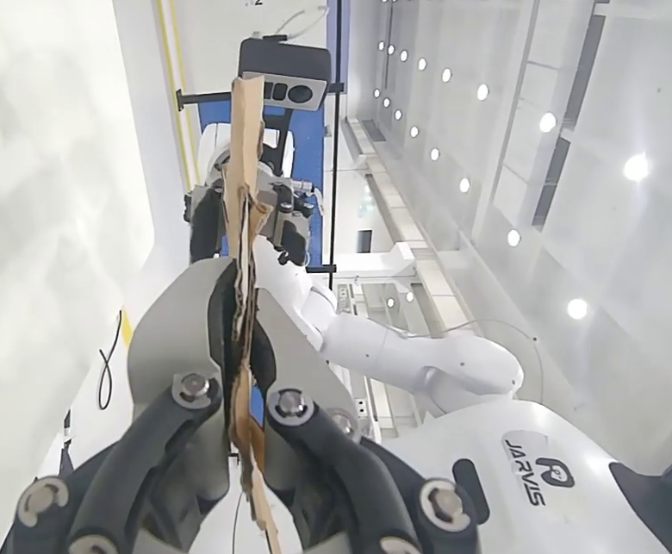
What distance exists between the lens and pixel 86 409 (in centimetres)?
143.2

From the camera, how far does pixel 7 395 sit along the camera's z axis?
32.1 cm

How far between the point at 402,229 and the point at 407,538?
304.22 inches

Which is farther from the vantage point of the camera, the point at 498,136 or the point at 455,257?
the point at 455,257

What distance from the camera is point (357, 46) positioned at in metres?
7.962

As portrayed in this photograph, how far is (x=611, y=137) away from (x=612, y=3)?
132.6 centimetres

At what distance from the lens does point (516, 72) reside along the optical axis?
591.8cm

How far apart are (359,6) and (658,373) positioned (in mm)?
7088

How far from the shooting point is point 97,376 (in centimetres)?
154.8

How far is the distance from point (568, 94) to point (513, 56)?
42.86 inches

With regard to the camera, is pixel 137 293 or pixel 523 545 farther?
pixel 137 293

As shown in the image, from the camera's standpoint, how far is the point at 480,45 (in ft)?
21.476

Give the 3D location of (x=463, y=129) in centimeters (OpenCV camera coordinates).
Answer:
(197.7, -231.0, 705.7)

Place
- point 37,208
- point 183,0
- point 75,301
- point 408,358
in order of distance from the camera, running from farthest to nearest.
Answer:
point 183,0
point 408,358
point 75,301
point 37,208

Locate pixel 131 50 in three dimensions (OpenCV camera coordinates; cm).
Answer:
(-108.4, -123.4, 206.7)

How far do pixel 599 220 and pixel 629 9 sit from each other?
204.3 centimetres

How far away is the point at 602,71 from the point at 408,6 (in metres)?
4.030

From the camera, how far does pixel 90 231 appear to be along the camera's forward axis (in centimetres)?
49.0

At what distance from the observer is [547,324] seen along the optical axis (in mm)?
5647

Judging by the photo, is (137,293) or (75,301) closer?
(75,301)

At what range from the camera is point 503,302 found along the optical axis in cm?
622.9

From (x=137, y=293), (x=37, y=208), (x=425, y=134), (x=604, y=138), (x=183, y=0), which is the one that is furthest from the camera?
(x=425, y=134)

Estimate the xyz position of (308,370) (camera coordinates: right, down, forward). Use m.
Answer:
(-0.007, 0.023, 0.100)
